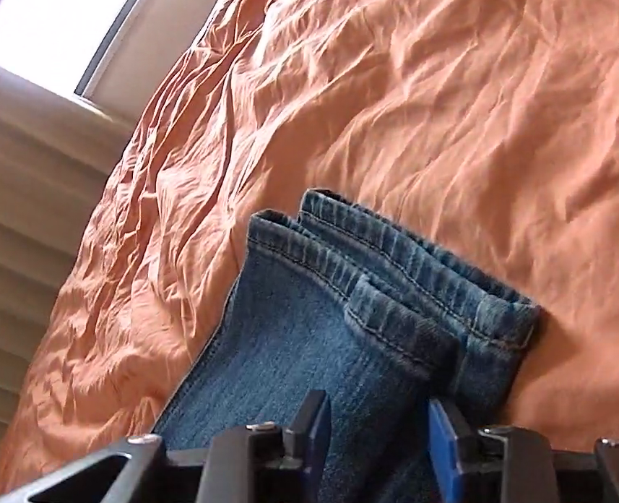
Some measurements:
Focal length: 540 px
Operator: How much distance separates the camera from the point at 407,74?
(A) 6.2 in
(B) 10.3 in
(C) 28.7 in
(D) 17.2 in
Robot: B
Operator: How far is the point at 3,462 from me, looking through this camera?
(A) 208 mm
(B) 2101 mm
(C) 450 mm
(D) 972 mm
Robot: D
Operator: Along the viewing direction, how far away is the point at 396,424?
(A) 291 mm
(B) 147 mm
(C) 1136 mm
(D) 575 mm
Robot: B
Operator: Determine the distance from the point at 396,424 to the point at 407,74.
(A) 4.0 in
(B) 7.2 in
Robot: B
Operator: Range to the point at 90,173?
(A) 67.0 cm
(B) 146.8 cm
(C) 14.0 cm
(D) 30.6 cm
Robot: B
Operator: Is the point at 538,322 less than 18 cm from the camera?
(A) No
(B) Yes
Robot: B
